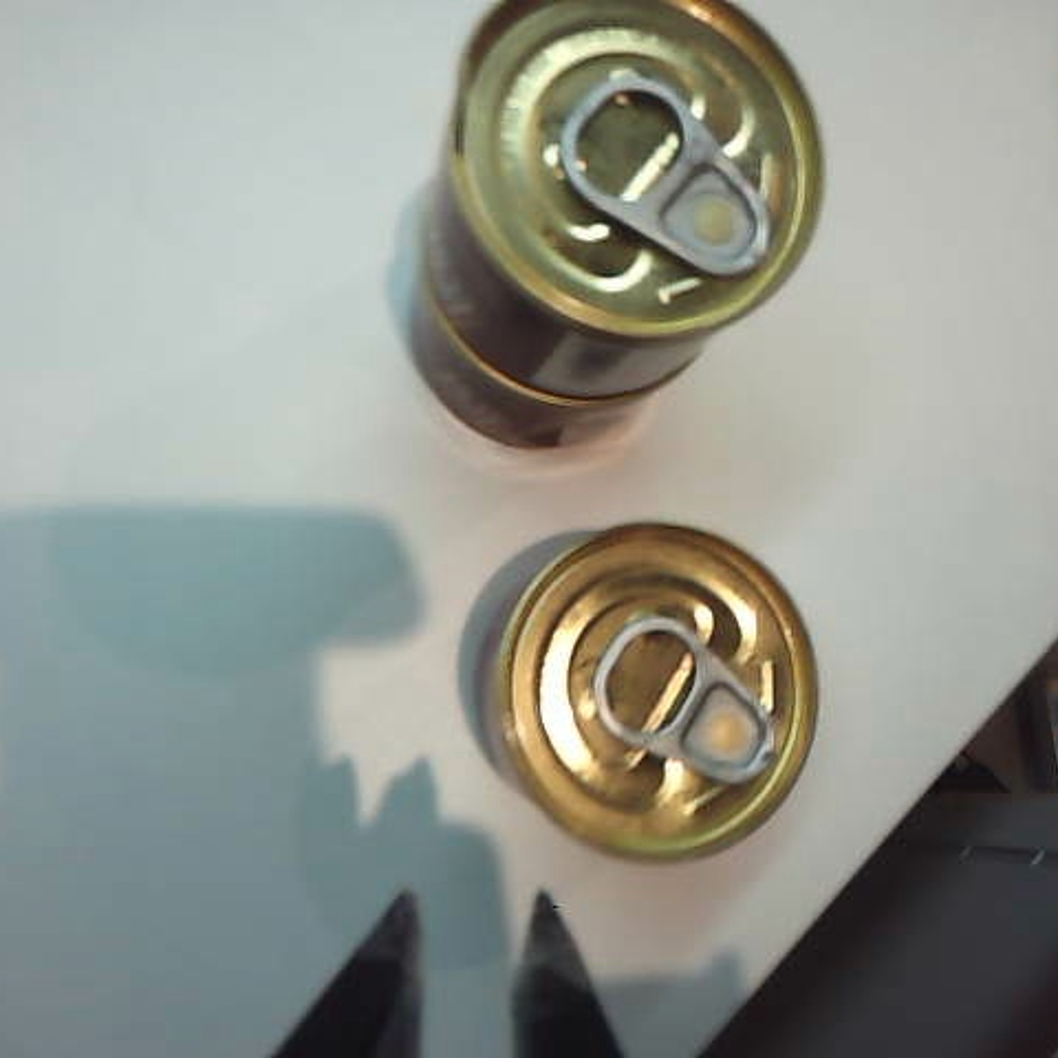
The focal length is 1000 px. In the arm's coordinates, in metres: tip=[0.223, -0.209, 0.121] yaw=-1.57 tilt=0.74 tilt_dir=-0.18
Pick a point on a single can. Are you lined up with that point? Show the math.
Single can: pixel (662, 691)
Where the gripper would land if lowered straight down: (436, 841)
Offset right in the image ≈ 0.034 m
Offset up in the image ≈ 0.026 m
Image right, in the arm's axes = (cos(yaw), sin(yaw)) = (cos(-1.57), sin(-1.57)) = (0.001, -1.000)
Image up, in the arm's axes = (-sin(yaw), cos(yaw)) = (1.000, 0.001)
Move = offset right × image right + offset up × image up = 0.034 × (0.001, -1.000) + 0.026 × (1.000, 0.001) = (0.026, -0.034) m
Target = tip + move = (0.223, -0.209) + (0.026, -0.034) = (0.249, -0.243) m
Distance to move = √(0.026² + (-0.034)²) = 0.043 m
Lined up (within 0.02 m)? 0.043 ≥ 0.02, so no
